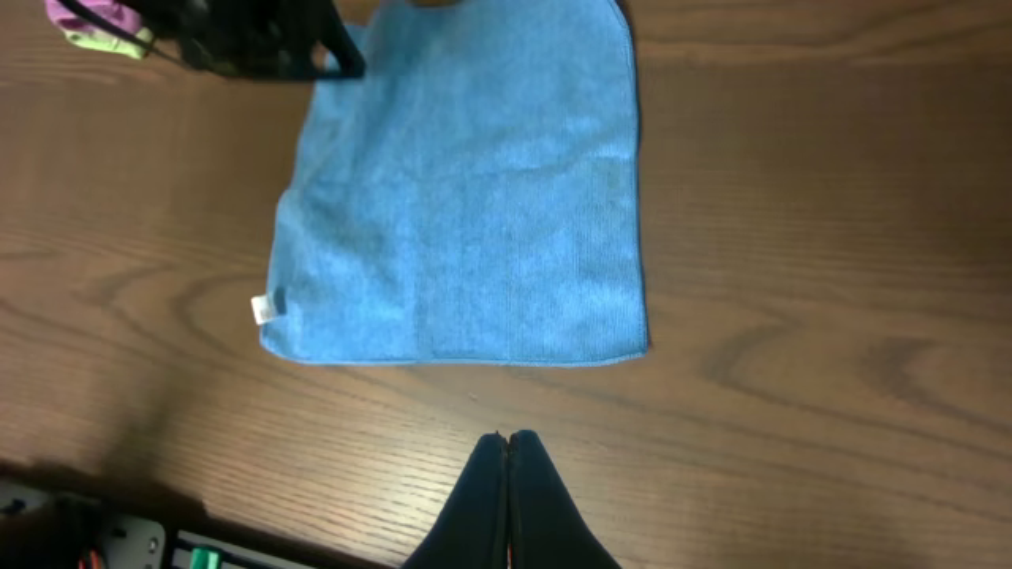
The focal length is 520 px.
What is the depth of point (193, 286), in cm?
44.8
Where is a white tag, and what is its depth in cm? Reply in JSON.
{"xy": [264, 315], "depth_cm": 41.7}
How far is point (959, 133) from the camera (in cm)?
32.0
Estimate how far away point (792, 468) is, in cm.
31.3
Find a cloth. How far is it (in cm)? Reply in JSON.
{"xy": [454, 255], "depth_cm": 38.8}
